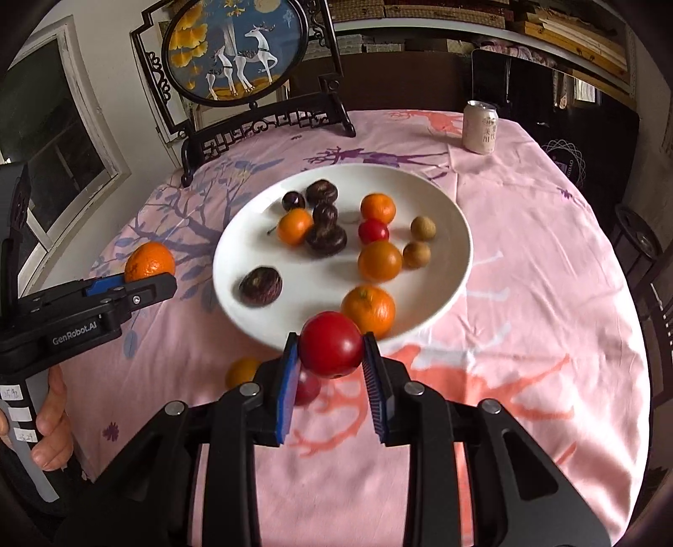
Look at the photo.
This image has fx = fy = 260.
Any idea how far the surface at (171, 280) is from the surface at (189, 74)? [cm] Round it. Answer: around 50 cm
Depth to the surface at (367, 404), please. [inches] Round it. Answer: around 7 in
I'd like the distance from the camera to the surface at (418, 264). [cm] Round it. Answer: around 22 cm
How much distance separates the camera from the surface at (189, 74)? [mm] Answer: around 350 mm
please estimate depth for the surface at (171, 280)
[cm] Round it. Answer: around 15 cm
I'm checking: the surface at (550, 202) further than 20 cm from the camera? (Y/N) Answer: Y
